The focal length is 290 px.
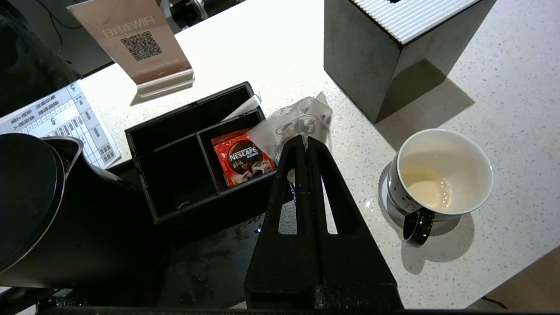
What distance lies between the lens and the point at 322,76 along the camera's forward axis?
1.497ft

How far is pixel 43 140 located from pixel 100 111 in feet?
0.88

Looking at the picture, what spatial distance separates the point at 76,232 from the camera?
234mm

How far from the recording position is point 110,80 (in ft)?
1.64

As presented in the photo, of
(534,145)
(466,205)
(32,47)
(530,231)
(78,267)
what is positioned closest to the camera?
(78,267)

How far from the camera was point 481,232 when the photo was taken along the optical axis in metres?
0.34

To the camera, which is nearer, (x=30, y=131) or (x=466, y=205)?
(x=466, y=205)

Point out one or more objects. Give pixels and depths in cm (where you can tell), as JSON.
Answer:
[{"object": "little water", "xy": [427, 193]}, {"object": "red packet", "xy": [241, 156], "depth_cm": 36.2}, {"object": "kettle", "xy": [40, 210], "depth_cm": 20.8}, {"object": "cup", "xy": [442, 174], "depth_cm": 34.3}, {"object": "black box", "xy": [174, 131], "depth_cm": 36.7}, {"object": "tea bag", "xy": [294, 125], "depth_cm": 14.3}]

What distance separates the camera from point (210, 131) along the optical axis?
34.7cm

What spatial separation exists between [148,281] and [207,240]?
8.8 centimetres

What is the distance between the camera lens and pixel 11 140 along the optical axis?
23.2cm

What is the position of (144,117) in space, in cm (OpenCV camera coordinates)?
(-22.3, -7.3, 46.4)

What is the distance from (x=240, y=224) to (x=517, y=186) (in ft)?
1.19

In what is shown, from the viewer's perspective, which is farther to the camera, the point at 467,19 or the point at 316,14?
the point at 316,14

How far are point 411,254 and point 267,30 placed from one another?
42.4 centimetres

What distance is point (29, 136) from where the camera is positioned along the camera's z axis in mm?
233

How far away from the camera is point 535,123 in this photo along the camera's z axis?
392mm

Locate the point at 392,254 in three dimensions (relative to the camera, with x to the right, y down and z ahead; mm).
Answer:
(137, 114, 345)
